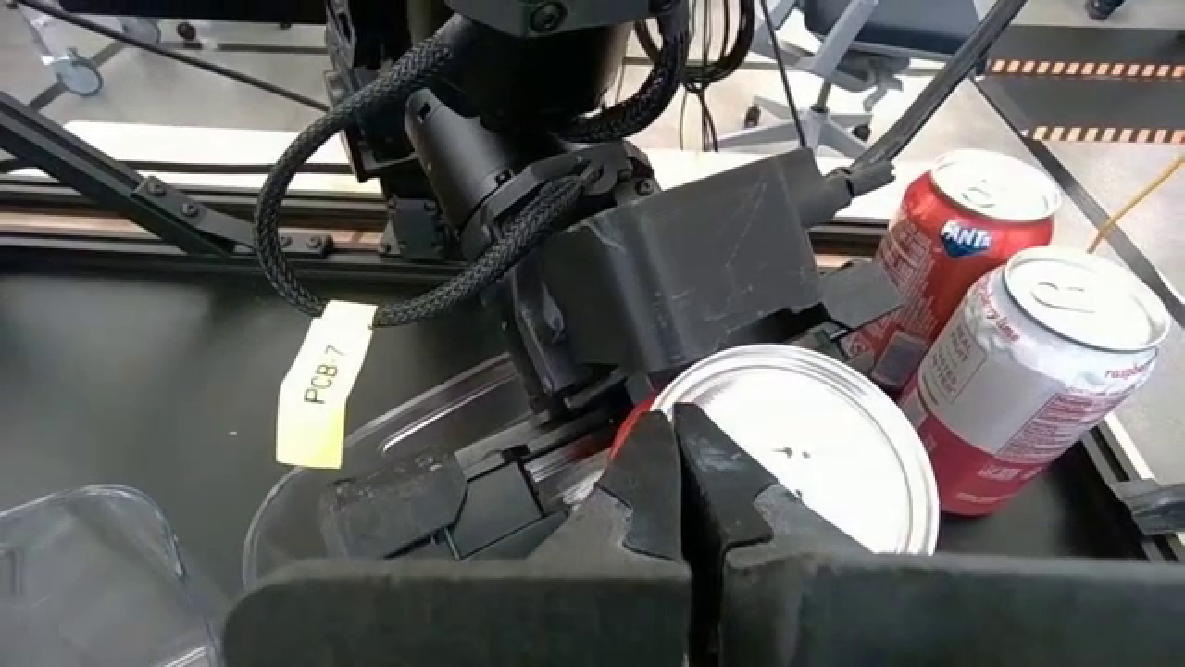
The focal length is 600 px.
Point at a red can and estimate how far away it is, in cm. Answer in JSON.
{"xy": [960, 204], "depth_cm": 24.0}
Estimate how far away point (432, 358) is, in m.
0.315
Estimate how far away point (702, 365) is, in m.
0.136
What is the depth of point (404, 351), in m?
0.316
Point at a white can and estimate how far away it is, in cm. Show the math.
Pixel: (1039, 360)
Edge pixels: (962, 302), (1079, 436)
Size in pixels = √((1079 − 962)² + (436 − 302)²) = 178 px
Actual size ≈ 6.3 cm
Depth = focal length × actual size ÷ size in pixels = 600 × 6.3 ÷ 178 = 21.2 cm
